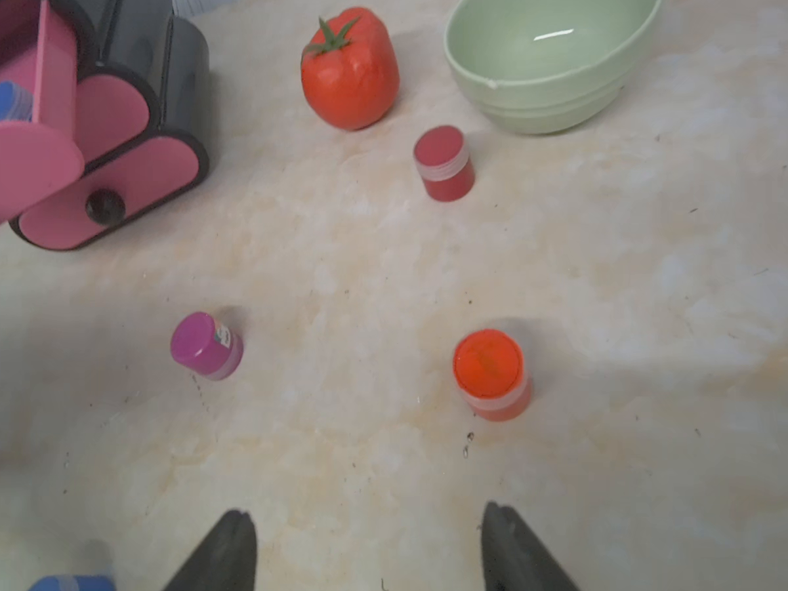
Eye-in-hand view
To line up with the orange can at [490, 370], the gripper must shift right.
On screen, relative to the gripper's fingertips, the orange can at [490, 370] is higher.
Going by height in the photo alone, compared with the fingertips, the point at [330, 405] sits higher.
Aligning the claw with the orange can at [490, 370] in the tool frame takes 5.0cm to the right and 3.5cm down.
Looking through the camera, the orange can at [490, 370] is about 18.9cm away.
